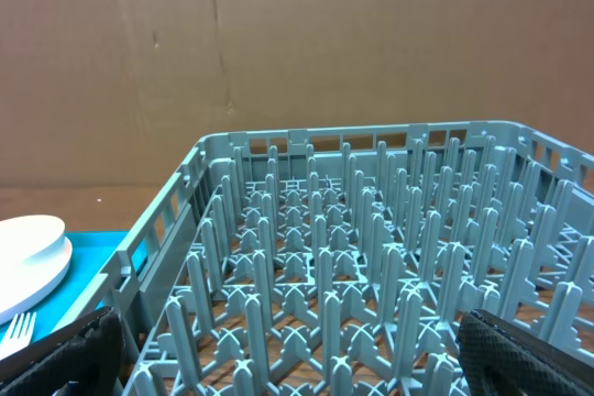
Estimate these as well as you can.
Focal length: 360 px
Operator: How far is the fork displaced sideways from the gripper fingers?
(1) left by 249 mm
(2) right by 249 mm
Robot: 1
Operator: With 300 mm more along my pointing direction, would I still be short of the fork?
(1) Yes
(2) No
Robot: 2
